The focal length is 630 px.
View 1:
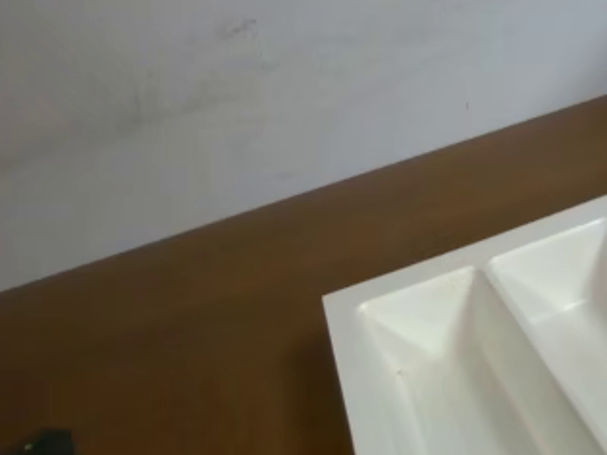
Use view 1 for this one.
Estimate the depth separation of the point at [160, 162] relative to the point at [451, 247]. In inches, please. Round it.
6
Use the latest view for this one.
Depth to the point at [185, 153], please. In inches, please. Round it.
24
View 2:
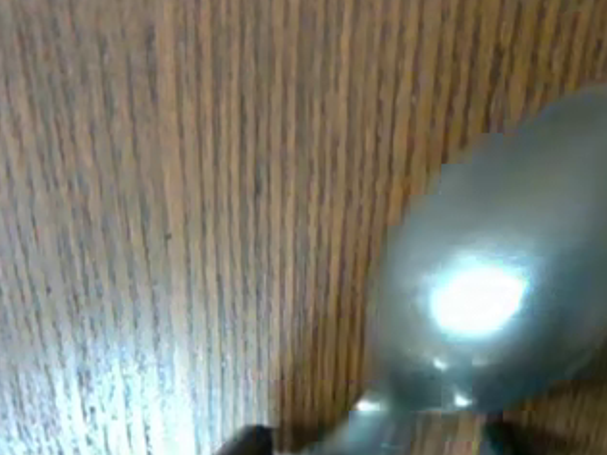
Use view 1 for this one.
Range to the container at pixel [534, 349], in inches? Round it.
11
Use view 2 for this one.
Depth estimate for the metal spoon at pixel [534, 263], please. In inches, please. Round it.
3
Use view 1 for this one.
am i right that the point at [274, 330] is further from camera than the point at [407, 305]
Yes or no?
Yes
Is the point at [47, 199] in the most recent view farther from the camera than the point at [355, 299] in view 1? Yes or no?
No
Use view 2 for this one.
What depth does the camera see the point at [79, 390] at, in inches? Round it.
4
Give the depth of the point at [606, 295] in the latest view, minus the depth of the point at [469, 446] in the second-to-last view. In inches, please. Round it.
-9
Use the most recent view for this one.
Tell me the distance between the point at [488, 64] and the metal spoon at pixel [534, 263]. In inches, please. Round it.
1
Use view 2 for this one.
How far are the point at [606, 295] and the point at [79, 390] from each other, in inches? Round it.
3
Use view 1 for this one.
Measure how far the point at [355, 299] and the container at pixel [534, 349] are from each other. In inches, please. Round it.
4
